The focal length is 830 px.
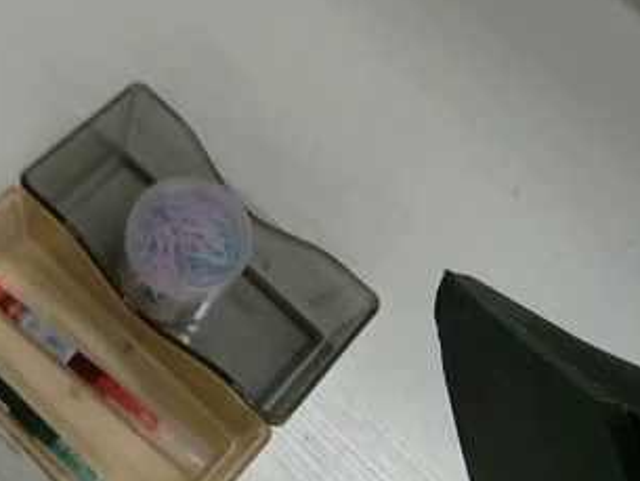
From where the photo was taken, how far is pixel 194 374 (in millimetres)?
384

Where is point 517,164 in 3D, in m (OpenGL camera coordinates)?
(0.116, 0.046, -0.510)

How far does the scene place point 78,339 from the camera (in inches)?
16.04

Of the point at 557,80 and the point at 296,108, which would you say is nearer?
the point at 296,108

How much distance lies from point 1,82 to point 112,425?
0.196 m

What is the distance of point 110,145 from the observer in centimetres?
40.3

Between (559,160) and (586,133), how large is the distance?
29 millimetres

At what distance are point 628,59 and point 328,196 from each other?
0.234 m

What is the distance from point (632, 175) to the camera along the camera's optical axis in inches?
20.83

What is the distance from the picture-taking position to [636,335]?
0.495m

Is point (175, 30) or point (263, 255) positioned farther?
point (175, 30)

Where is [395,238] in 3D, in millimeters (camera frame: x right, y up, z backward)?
(41, 2, -474)

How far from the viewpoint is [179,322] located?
40.8 centimetres

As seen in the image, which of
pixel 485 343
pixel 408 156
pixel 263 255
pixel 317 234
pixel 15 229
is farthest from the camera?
pixel 408 156

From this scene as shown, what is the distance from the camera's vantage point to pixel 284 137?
474 millimetres

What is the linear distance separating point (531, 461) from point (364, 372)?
1.110 ft

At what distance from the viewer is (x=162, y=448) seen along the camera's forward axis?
0.400 metres

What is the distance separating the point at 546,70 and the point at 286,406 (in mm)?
297

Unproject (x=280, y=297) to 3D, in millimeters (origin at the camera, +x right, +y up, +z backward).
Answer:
(-22, -29, -439)

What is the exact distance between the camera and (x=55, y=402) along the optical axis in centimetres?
39.7

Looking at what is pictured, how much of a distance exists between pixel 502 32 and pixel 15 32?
0.302m

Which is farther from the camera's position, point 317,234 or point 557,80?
point 557,80

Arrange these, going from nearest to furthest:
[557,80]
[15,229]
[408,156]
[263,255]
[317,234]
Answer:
[15,229] < [263,255] < [317,234] < [408,156] < [557,80]
